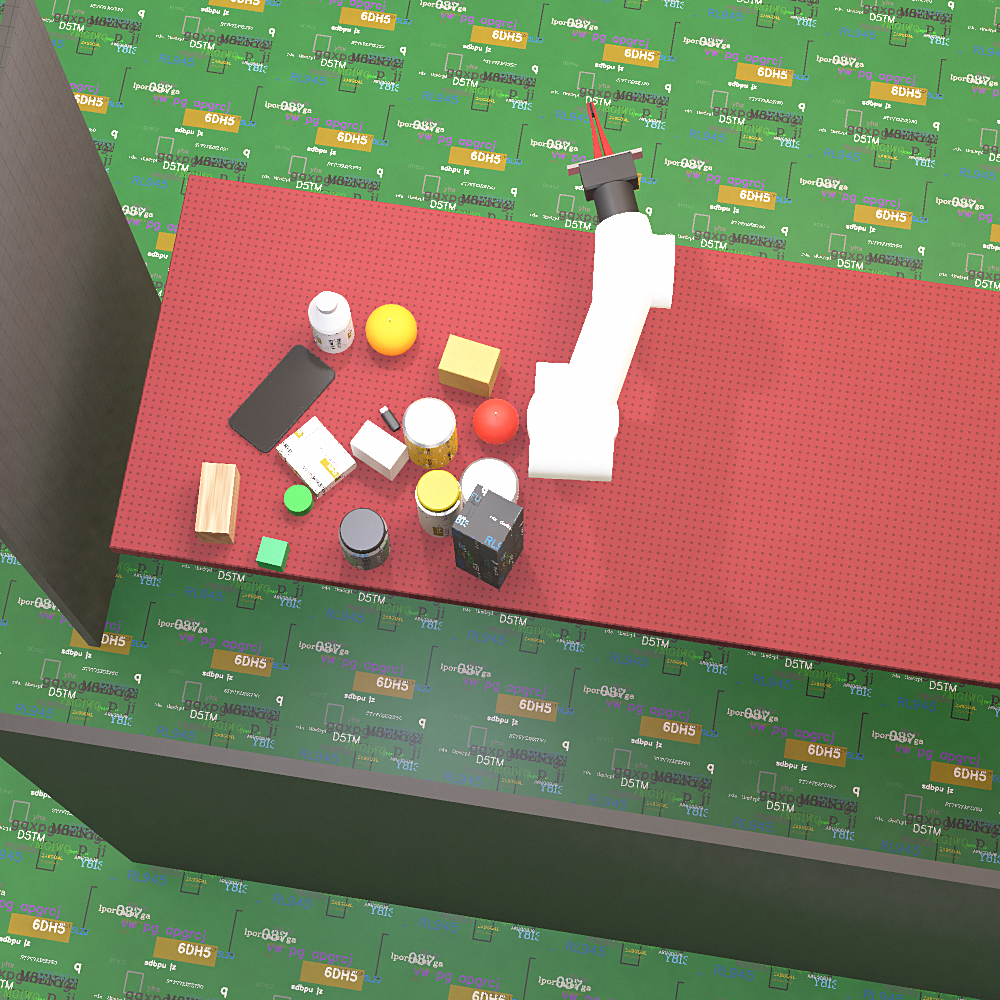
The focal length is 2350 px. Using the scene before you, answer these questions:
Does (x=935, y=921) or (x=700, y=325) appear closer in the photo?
(x=935, y=921)

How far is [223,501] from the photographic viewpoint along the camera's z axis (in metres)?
3.296

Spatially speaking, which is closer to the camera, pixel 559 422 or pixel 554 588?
pixel 559 422

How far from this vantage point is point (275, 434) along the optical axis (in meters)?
3.377

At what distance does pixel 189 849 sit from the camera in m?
3.609

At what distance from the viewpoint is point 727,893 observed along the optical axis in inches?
121.35

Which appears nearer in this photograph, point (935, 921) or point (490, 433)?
point (935, 921)

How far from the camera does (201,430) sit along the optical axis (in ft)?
11.118

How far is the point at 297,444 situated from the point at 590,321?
47.5 centimetres

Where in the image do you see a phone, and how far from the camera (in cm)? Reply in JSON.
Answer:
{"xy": [281, 398], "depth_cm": 339.2}

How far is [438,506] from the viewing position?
126.31 inches

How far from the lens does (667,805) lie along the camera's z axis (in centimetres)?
394.6

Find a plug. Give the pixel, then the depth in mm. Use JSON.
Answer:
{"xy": [390, 419], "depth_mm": 3377}

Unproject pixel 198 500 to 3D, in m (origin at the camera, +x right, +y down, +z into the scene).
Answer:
(-0.422, 0.001, 3.297)

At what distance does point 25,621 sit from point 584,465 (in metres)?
1.375

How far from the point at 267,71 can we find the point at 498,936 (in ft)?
5.343

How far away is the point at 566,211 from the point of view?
4.246 m

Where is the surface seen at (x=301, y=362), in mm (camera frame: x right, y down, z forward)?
(-287, -199, 3407)

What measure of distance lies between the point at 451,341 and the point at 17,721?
3.044 feet
